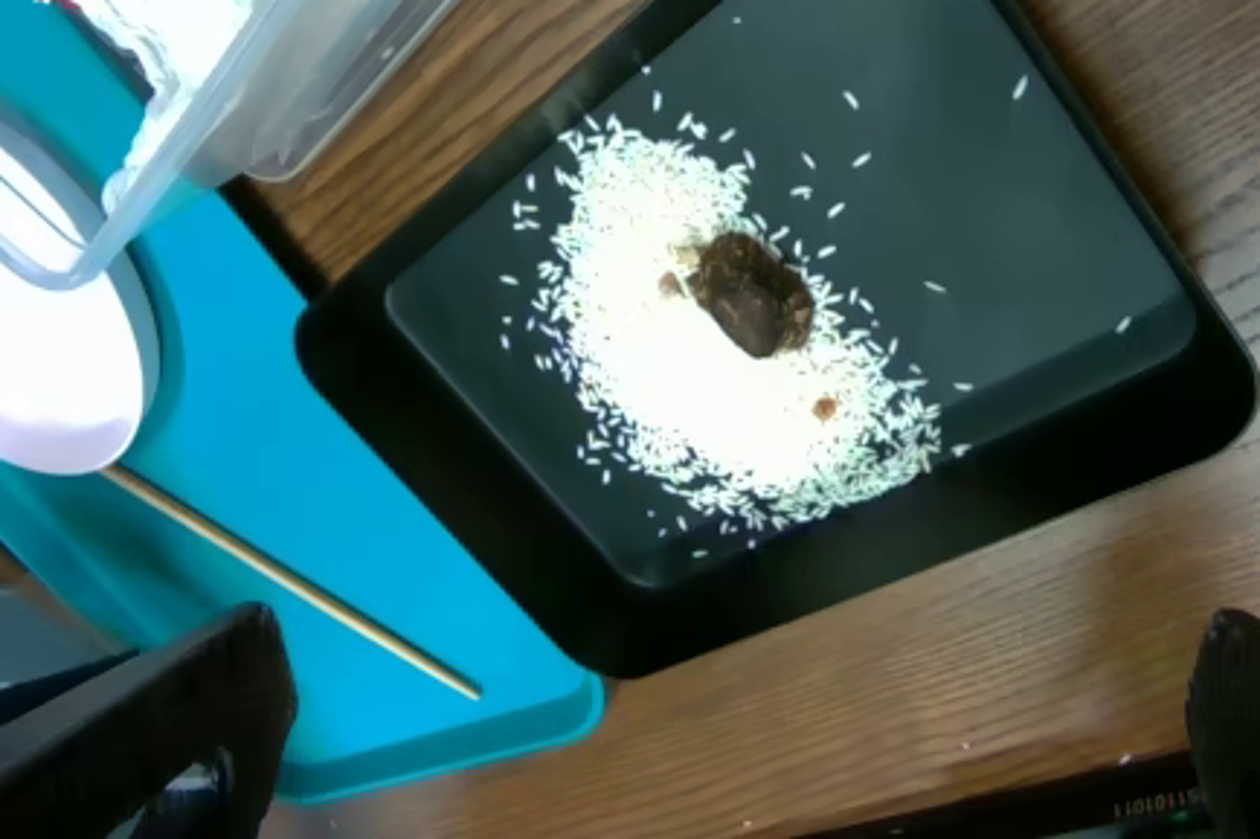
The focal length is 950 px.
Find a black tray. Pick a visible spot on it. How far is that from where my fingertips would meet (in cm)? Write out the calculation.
Where the fingertips would meet: at (733, 659), depth ≈ 9.5 cm
Black tray: at (837, 1), depth ≈ 26.4 cm
Forward = object depth - fingertip depth = 26.4 - 9.5 = 16.9 cm
Right of the fingertips ≈ 2.9 cm
Down from the fingertips ≈ -12.2 cm
Straight-line distance = √(forward² + right² + down²) = √(16.9² + 2.9² + (-12.2)²) = 21.0 cm
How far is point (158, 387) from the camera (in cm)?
42.8
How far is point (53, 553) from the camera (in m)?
0.511
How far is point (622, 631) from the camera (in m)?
0.382
